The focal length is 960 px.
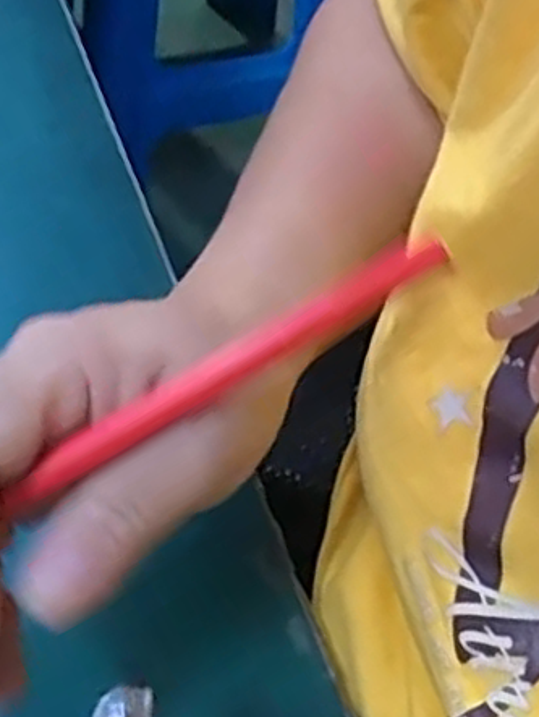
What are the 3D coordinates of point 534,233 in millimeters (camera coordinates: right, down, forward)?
(55, -25, 213)

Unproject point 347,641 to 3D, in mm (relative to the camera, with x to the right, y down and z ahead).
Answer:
(26, 94, 314)

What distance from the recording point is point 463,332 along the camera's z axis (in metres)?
0.239

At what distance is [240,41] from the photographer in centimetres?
151.6

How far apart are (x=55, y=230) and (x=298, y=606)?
0.188 m

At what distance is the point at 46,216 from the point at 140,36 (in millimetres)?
781

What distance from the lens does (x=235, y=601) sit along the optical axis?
1.039ft

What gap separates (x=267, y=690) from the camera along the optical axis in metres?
0.304

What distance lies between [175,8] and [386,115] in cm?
117.1

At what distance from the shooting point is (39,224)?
16.00 inches

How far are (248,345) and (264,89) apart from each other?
105.6cm

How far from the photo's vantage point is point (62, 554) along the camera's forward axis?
0.667ft

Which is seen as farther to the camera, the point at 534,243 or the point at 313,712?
the point at 313,712

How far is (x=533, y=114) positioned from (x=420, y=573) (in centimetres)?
10.9

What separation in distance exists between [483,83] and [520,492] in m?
0.098

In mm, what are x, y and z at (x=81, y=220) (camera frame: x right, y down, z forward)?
(-79, -57, 407)

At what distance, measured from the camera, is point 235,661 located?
30.7 centimetres

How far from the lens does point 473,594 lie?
23.0cm

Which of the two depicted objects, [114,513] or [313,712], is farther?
[313,712]

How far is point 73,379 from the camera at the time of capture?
0.708 ft

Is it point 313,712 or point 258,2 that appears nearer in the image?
point 313,712

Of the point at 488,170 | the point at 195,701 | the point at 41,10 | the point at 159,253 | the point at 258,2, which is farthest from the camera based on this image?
the point at 258,2

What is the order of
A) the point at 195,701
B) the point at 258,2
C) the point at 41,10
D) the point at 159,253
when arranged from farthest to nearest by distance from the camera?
1. the point at 258,2
2. the point at 41,10
3. the point at 159,253
4. the point at 195,701
